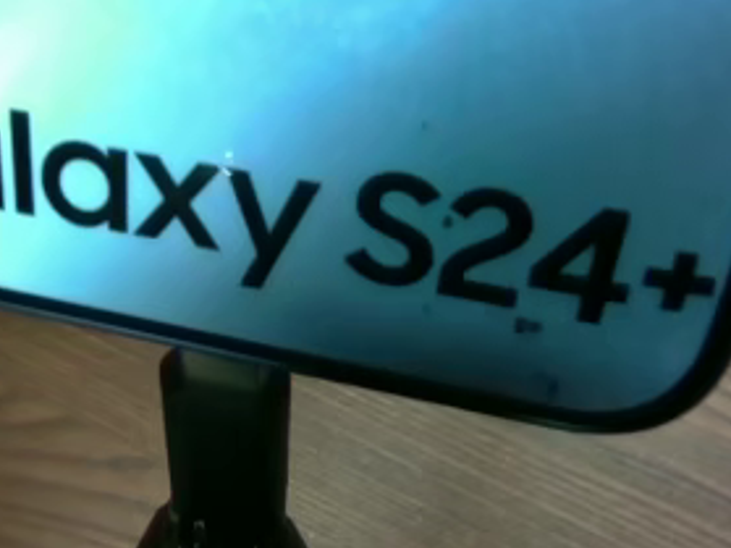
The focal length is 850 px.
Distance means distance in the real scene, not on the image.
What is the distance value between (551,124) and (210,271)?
0.03 meters

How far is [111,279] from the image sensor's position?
2.43 inches

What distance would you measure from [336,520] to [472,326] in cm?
34.3

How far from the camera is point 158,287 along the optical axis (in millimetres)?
62

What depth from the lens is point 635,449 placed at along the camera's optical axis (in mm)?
377

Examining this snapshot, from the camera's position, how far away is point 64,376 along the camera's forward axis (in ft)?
1.35

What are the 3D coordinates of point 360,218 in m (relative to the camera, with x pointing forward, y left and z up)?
(0.058, 0.001, 0.004)

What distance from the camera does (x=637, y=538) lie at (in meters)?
0.37

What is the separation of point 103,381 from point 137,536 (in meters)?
0.07

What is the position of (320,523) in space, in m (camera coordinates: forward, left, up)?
(0.387, 0.021, -0.112)

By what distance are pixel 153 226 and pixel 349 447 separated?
0.34 m

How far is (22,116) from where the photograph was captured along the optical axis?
0.06 m

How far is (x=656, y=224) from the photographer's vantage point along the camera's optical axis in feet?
0.19

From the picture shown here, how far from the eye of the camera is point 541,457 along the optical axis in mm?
381

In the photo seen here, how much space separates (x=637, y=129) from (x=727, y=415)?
1.153 feet

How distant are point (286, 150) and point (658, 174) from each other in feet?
0.08

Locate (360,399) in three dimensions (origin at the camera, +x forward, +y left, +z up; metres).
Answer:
(0.393, 0.004, -0.057)

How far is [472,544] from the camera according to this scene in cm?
37.9
